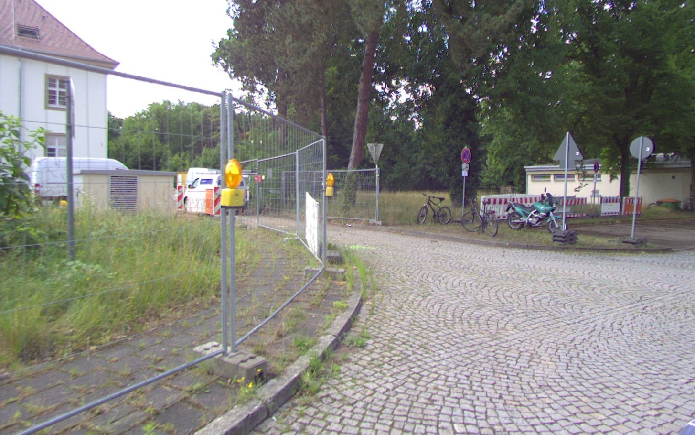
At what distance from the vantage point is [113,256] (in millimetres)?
5624

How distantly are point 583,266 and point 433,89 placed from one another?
14.2 metres

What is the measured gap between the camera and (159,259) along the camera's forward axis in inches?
215

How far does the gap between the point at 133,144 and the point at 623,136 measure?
221 feet

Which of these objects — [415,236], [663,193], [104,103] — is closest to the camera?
[415,236]

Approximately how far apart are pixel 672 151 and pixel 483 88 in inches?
1097

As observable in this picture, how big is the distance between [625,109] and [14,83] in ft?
119

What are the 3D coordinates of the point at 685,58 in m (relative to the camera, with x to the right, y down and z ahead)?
(16.55, -7.52, 23.77)

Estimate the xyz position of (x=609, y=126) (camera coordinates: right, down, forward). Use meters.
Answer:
(14.99, -5.05, 27.75)

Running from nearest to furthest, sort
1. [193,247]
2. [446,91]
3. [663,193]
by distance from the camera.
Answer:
[193,247], [446,91], [663,193]

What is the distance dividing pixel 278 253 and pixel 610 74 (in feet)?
78.3

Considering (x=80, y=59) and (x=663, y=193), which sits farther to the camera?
(x=663, y=193)

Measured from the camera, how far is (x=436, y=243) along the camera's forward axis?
12.3 m

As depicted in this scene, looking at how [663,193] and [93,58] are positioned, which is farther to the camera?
[663,193]

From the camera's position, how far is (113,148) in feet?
233

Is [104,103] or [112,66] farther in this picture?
[104,103]

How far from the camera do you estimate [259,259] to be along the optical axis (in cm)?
796

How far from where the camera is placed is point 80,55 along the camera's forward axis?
7.79 feet

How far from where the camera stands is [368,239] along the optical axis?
485 inches

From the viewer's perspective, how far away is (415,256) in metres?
9.63

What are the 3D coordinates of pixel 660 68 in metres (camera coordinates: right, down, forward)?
(15.03, -6.92, 23.29)

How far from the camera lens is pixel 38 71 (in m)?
29.2

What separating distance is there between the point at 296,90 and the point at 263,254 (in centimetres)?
1087
